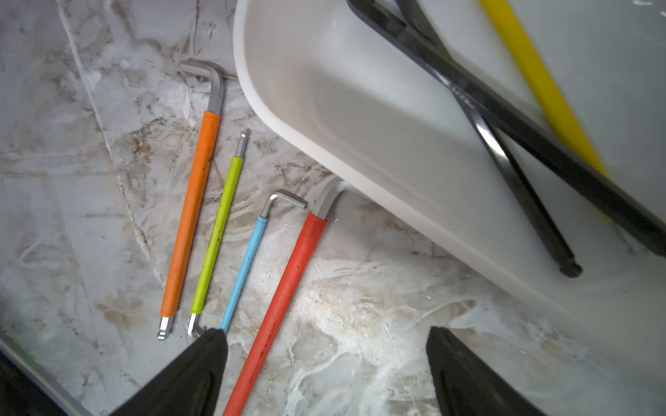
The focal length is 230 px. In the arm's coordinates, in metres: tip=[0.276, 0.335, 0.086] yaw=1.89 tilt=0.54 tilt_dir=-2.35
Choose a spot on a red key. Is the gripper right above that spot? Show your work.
Red key: at (283, 303)
Spot straight below the gripper: (356, 286)
Gap right in the picture ~ -0.049 m
Gap up in the picture ~ -0.010 m
Picture right, in the arm's axes = (cos(yaw), sin(yaw)) = (cos(1.89), sin(1.89)) = (-0.314, 0.949)
Picture up, in the arm's axes = (-sin(yaw), cos(yaw)) = (-0.949, -0.314)
Move = gap right * picture right + gap up * picture up = -0.049 * (-0.314, 0.949) + (-0.010) * (-0.949, -0.314) = (0.025, -0.043) m
New position = tip + move = (0.276, 0.335) + (0.025, -0.043) = (0.301, 0.292) m
Distance to move = sqrt(0.025**2 + (-0.043)**2) = 0.050 m
Lined up (within 0.02 m)? 0.050 >= 0.02, so no
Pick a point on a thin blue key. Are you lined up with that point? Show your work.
Thin blue key: at (245, 270)
Spot straight below the gripper: (356, 286)
Gap right in the picture ~ -0.083 m
Gap up in the picture ~ 0.007 m
Picture right, in the arm's axes = (cos(yaw), sin(yaw)) = (cos(1.89), sin(1.89)) = (-0.314, 0.949)
Picture up, in the arm's axes = (-sin(yaw), cos(yaw)) = (-0.949, -0.314)
Move = gap right * picture right + gap up * picture up = -0.083 * (-0.314, 0.949) + 0.007 * (-0.949, -0.314) = (0.019, -0.081) m
New position = tip + move = (0.276, 0.335) + (0.019, -0.081) = (0.295, 0.254) m
Distance to move = sqrt(0.019**2 + (-0.081)**2) = 0.083 m
Lined up (within 0.02 m)? 0.083 >= 0.02, so no
